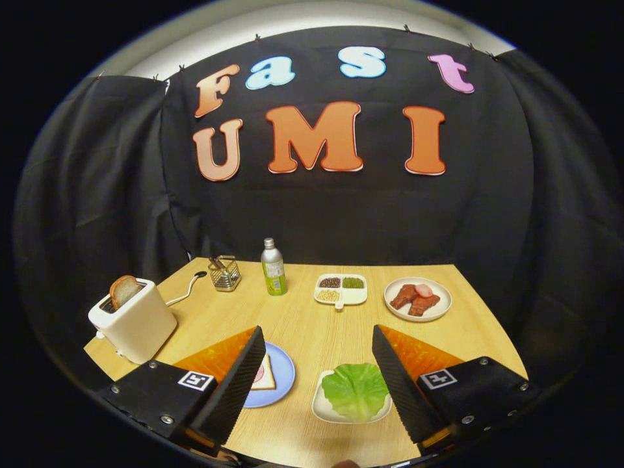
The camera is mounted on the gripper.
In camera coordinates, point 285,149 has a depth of 77.6 centimetres.
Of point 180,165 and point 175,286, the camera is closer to point 175,286.
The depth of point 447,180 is 64.5 centimetres.
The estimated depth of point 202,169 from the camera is 93.2 centimetres.
